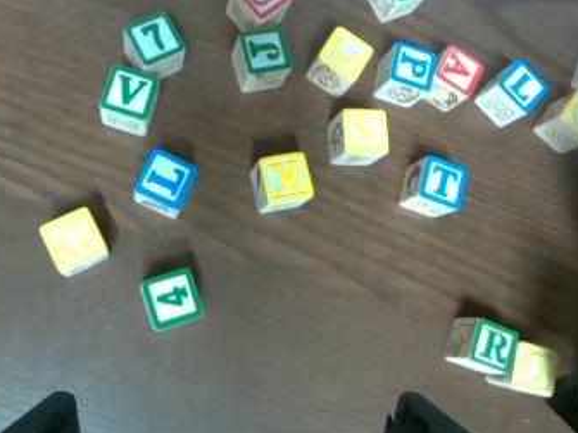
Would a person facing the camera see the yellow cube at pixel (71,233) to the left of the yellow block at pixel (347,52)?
no
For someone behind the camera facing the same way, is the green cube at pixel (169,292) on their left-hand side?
yes
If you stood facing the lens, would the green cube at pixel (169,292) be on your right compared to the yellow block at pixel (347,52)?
yes
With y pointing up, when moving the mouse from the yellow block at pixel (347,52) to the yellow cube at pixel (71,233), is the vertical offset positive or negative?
negative
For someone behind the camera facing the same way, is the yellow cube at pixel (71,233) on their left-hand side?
yes
